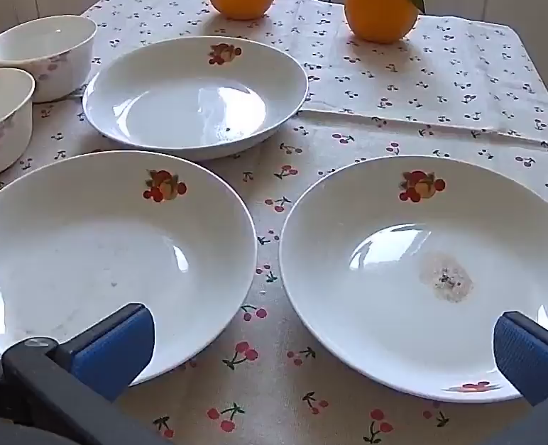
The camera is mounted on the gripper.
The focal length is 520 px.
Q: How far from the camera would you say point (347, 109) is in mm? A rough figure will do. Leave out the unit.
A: 441
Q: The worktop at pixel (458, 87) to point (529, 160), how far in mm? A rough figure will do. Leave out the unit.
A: 124
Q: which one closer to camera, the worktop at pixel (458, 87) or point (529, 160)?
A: point (529, 160)
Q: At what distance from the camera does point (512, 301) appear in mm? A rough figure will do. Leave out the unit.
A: 278
